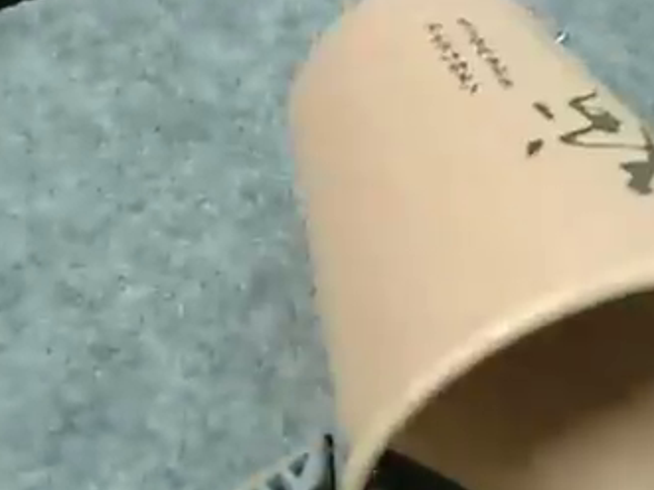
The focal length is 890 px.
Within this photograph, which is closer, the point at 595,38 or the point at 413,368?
the point at 413,368

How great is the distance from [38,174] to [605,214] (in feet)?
0.50

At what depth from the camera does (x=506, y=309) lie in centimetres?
10.3

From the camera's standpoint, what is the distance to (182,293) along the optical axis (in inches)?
8.01

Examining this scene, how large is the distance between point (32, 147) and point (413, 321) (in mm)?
141

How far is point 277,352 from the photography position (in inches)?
7.74

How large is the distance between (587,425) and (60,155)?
139mm

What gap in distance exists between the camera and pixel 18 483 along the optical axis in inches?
7.24

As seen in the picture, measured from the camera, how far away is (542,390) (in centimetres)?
15.9

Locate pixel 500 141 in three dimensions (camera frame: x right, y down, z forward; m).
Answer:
(0.025, -0.015, 0.126)

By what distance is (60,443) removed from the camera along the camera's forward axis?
0.617ft

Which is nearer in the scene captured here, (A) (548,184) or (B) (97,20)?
(A) (548,184)

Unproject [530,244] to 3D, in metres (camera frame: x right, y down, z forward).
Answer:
(0.025, 0.000, 0.109)

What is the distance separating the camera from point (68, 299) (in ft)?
0.67

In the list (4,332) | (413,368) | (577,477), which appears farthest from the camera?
(4,332)

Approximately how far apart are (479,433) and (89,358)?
0.290 ft

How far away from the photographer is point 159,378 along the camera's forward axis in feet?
0.64

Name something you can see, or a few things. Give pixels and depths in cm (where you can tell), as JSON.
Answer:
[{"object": "cup", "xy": [556, 315]}, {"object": "carpet", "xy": [2, 234], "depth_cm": 21.3}]
